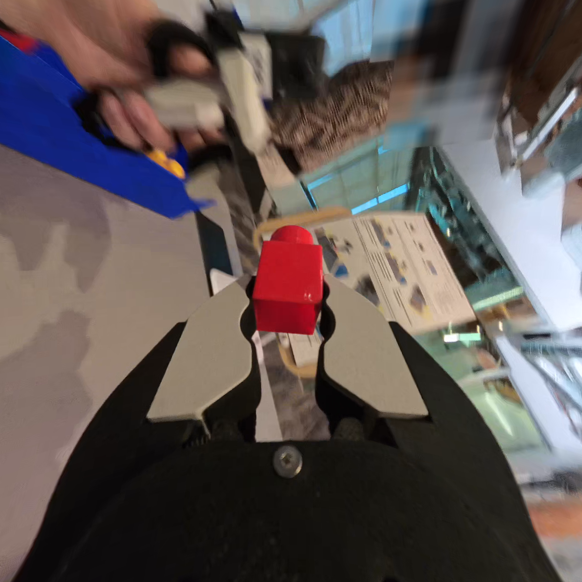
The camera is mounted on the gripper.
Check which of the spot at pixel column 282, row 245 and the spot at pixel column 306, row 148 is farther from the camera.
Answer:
spot at pixel column 306, row 148
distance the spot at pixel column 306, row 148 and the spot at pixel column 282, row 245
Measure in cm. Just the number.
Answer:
169.7
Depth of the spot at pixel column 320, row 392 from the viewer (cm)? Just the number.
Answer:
7.6
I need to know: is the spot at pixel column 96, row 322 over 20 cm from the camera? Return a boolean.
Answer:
true
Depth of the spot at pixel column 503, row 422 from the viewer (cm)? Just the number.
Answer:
333.2
